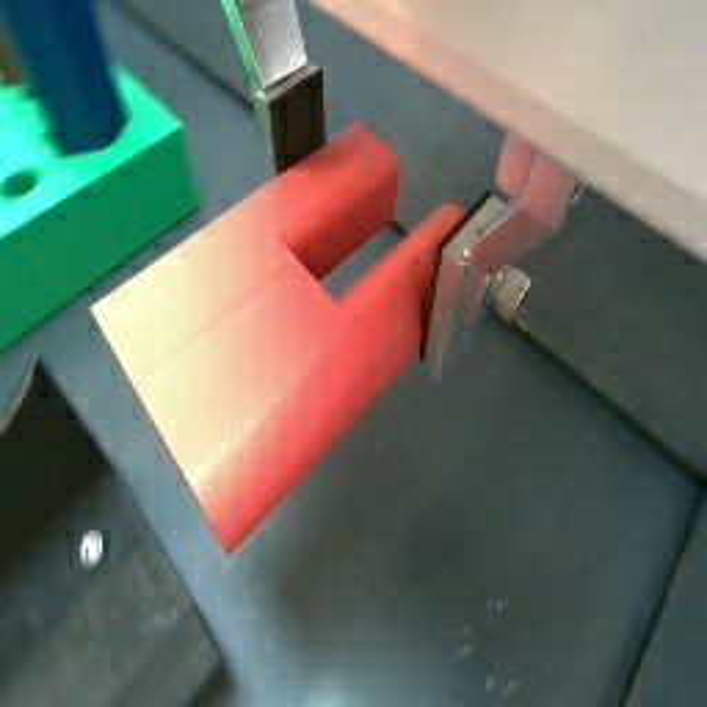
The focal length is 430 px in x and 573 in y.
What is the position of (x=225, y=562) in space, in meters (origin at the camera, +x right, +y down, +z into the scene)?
(-0.057, 0.074, 0.203)

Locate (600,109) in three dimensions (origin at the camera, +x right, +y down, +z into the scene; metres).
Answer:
(0.036, -0.026, 0.060)

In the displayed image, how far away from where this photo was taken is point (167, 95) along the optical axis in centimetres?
39.2

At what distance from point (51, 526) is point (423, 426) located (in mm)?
187

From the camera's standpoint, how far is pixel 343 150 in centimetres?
15.5

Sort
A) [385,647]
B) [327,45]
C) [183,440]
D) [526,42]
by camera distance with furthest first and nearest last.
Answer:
[327,45] > [385,647] > [183,440] > [526,42]

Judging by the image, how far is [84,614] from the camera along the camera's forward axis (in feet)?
0.607

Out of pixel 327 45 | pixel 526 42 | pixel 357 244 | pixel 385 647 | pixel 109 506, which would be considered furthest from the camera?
pixel 327 45

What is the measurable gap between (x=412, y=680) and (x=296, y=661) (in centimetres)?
5.0

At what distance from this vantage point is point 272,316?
0.397ft

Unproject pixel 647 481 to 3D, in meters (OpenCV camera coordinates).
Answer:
(0.157, 0.050, 0.221)

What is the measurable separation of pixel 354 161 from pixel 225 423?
0.087 metres

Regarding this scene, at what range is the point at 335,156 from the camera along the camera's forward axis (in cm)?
15.4

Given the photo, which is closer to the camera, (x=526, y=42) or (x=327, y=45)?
(x=526, y=42)

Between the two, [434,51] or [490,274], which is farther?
[490,274]

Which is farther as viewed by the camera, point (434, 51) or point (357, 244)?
point (357, 244)

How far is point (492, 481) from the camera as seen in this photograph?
8.73 inches

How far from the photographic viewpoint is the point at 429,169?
28.7 centimetres

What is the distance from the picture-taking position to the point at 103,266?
28.3 cm

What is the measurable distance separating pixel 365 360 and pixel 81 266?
0.761ft

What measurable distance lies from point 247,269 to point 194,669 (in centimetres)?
10.7

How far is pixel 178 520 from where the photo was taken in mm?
212

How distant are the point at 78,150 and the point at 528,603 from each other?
316 millimetres
